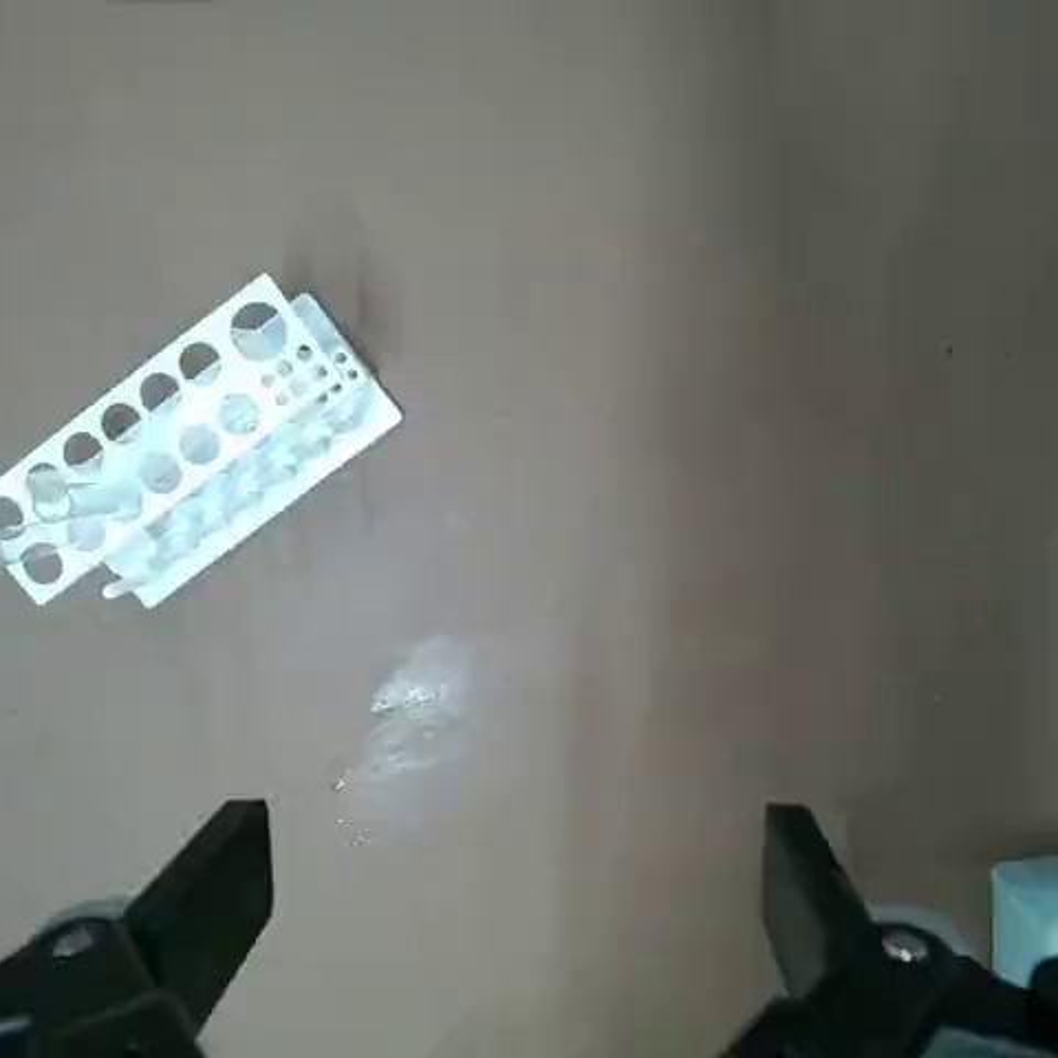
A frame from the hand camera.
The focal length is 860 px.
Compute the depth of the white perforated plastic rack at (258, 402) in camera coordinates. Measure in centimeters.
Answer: 46.7 centimeters
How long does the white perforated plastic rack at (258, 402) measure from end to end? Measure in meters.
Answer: 0.236 meters
